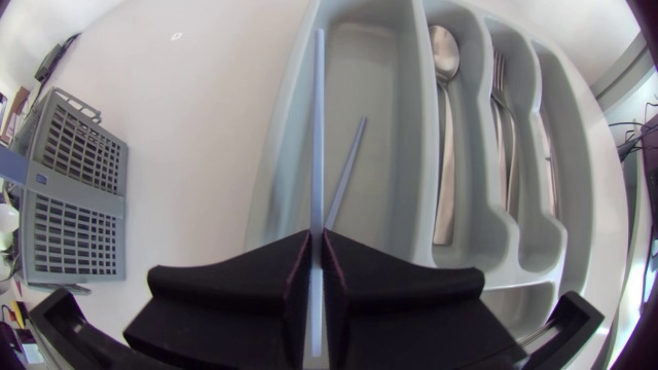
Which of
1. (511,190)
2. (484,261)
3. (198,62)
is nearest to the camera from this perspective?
(484,261)

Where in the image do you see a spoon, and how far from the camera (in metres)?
(444, 123), 0.169 metres

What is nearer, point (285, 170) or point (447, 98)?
point (285, 170)

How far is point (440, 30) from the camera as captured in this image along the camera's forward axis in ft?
0.562

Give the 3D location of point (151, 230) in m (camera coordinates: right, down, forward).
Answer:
(-0.147, 0.050, 0.162)

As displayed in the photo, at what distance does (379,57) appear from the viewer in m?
0.194

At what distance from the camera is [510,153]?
154mm

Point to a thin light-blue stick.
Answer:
(317,123)

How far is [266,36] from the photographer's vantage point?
215 mm

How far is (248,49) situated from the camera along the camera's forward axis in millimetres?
211

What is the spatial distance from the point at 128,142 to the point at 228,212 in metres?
0.157

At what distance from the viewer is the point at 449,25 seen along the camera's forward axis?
0.166 m

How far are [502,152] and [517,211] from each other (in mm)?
52

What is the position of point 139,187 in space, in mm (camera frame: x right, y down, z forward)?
(-171, 14, 174)

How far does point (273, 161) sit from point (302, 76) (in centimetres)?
6.1

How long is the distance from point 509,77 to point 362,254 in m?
0.241

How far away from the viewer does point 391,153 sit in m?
0.165

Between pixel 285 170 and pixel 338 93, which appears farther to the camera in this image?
pixel 338 93

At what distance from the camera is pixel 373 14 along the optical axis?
18.5cm
